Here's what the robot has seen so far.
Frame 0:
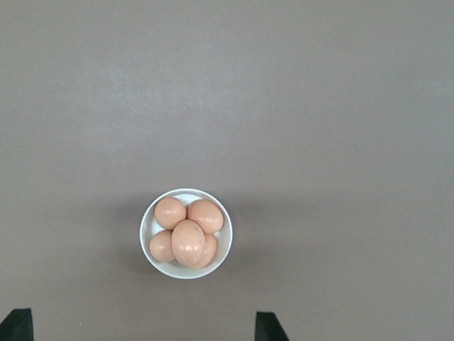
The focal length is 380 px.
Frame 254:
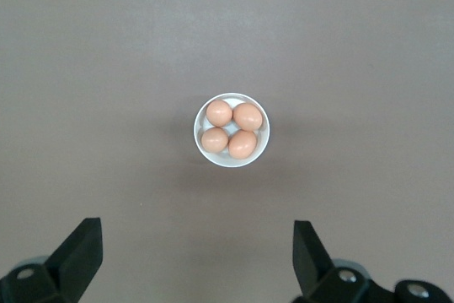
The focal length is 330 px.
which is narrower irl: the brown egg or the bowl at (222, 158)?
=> brown egg
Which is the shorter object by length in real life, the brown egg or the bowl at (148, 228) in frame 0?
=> brown egg
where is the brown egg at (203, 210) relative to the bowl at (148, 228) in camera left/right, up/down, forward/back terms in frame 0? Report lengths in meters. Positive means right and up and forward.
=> [0.072, 0.026, -0.018]
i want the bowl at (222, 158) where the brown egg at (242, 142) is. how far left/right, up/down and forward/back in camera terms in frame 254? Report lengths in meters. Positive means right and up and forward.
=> [0.032, 0.026, -0.013]
